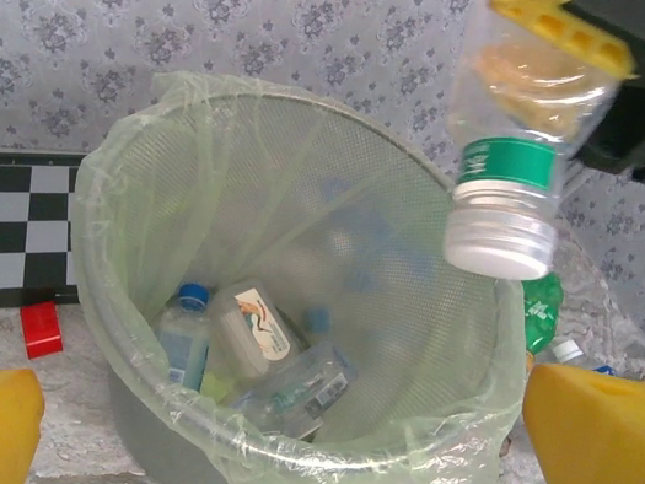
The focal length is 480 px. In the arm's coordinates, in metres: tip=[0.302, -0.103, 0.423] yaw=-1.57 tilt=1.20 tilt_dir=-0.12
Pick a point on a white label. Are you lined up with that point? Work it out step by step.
White label: at (272, 340)
Where the gripper would land if lowered straight down: below the picture
Offset right in the picture ≈ 0.094 m
Offset up in the picture ≈ 0.192 m
Picture right, in the arm's axes = (cos(yaw), sin(yaw)) = (cos(-1.57), sin(-1.57)) = (0.001, -1.000)
Picture up, in the arm's axes = (-sin(yaw), cos(yaw)) = (1.000, 0.001)
Move = offset right × picture right + offset up × picture up = 0.094 × (0.001, -1.000) + 0.192 × (1.000, 0.001) = (0.192, -0.094) m
Target = tip + move = (0.302, -0.103) + (0.192, -0.094) = (0.494, -0.197) m
Distance to move = √(0.192² + (-0.094)²) = 0.214 m
Lined up (within 0.02 m)? 0.214 ≥ 0.02, so no
